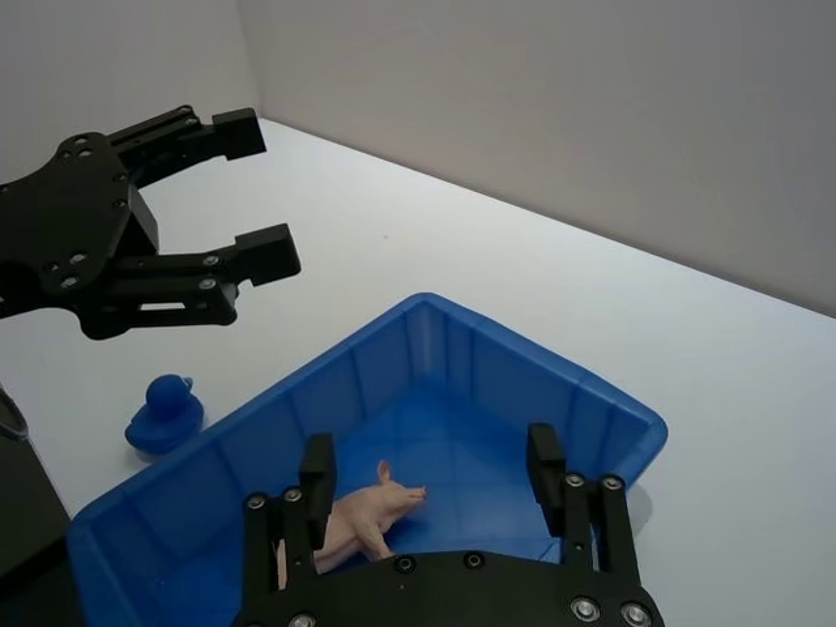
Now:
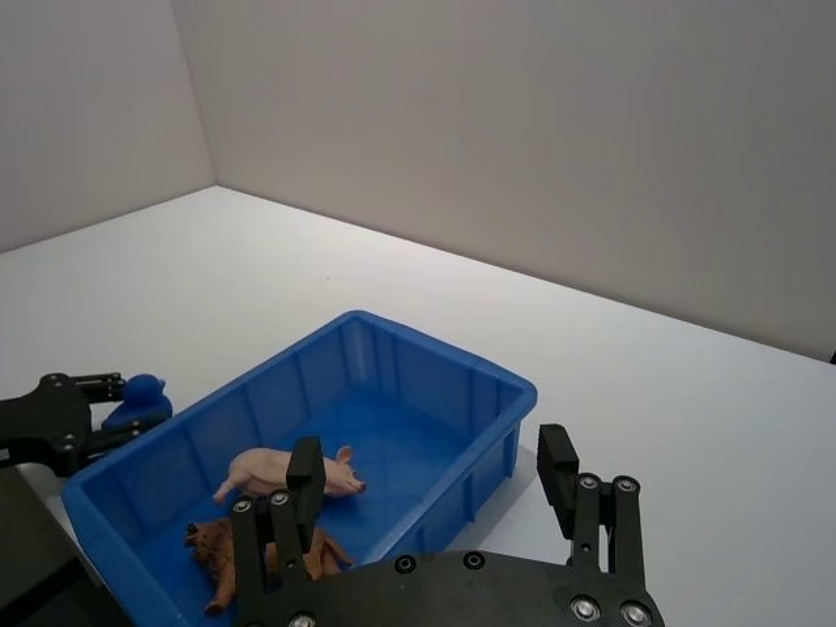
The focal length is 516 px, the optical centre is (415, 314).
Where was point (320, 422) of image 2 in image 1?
[378, 426]
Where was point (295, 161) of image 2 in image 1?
[353, 94]
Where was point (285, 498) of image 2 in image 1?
on the gripper
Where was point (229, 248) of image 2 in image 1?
[277, 196]
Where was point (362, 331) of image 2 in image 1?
[431, 318]
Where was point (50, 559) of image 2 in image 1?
hidden
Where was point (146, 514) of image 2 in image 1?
[172, 541]
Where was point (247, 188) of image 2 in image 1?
[298, 124]
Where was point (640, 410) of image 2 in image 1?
[782, 440]
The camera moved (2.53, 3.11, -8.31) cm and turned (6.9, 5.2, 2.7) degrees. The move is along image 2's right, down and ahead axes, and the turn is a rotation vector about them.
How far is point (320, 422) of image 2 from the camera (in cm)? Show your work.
Same point in image 1: (378, 426)
Lens distortion: small
Without the rotation = (378, 426) rotated by (-6.9, -5.2, -2.7) degrees = (335, 498)
Parallax in y = 498 - 422 = 76 px
Pixels from centre = 498 - 314 = 184 px
Depth = (focal length × move down - pixels from centre × move ahead) / parallax = (516 × 3.11 - 184 × (-8.31)) / 76 = (1604.76 - (-1529.04)) / 76 = 3133.8 / 76 = 41.2 cm
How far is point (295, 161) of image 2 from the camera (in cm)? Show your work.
Same point in image 1: (353, 94)
Lens distortion: small
Without the rotation = (353, 94) rotated by (-6.9, -5.2, -2.7) degrees = (300, 166)
Parallax in x = 300 - 295 = 5 px, too small to triangulate
Estimated depth ≈ 79.3 cm
